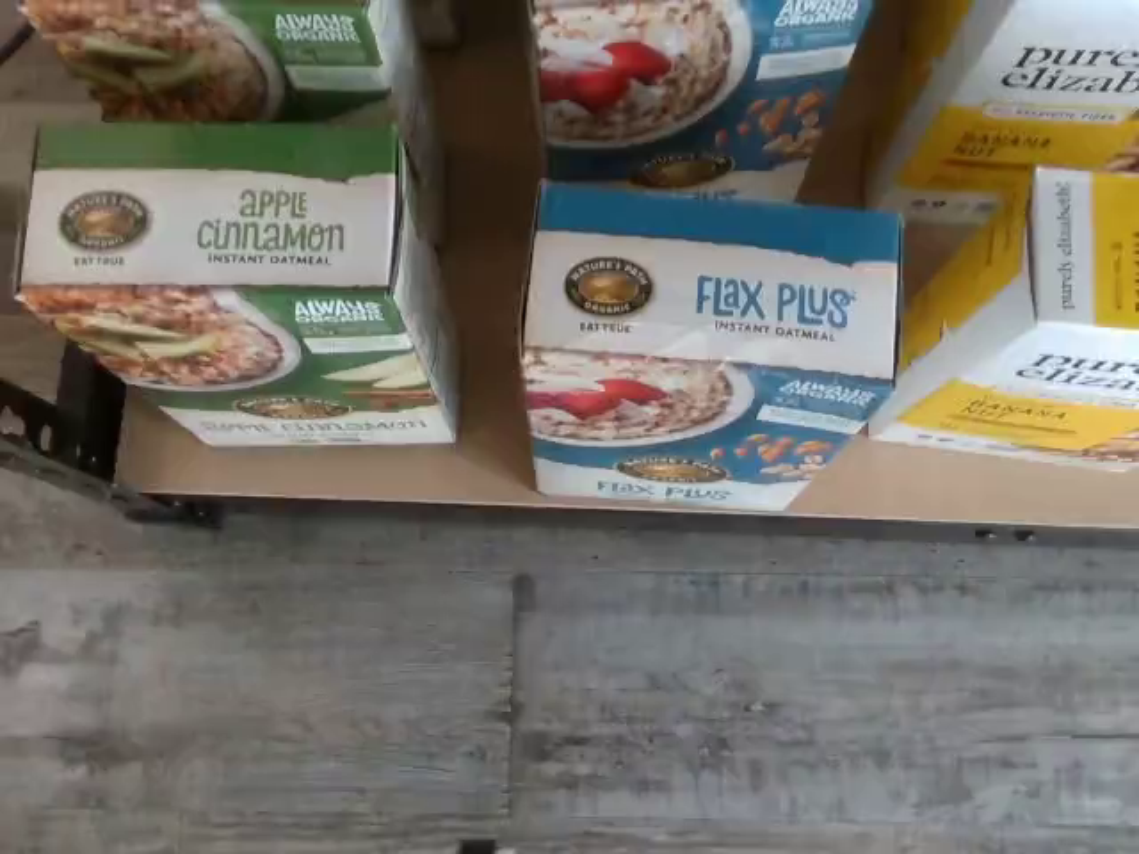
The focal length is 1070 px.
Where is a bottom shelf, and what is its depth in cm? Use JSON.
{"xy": [490, 374], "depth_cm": 55.5}
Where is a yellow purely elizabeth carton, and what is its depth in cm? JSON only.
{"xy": [1033, 321], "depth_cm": 35.9}
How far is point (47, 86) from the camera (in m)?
0.69
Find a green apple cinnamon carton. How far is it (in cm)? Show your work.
Position in the image: (234, 287)
Endpoints: (15, 284), (429, 284)
Size in the image = 429 − 15 = 414 px
True size ≈ 13.9 cm
Depth = focal length × true size / size in the image = 1070 × 13.9 / 414 = 35.9 cm
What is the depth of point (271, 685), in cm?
60.3
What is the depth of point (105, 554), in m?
0.62
